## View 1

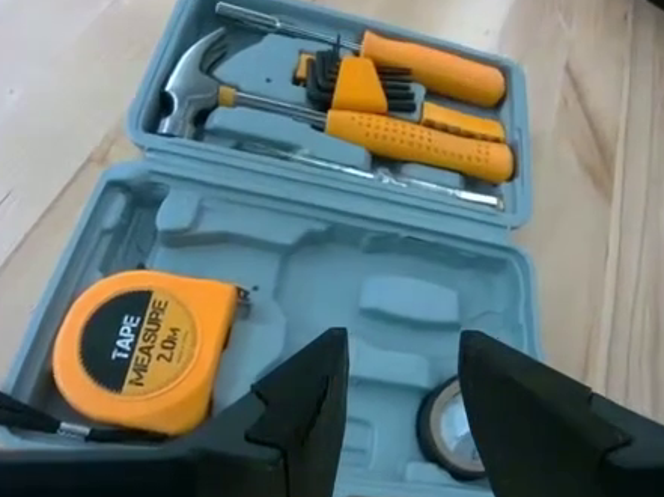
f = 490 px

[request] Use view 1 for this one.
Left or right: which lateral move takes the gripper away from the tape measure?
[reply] right
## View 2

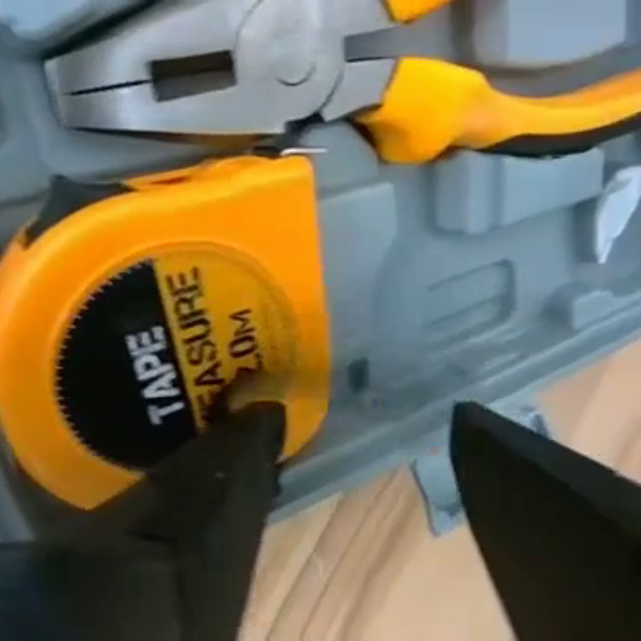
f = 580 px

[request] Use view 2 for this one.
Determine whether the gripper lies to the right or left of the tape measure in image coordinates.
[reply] right
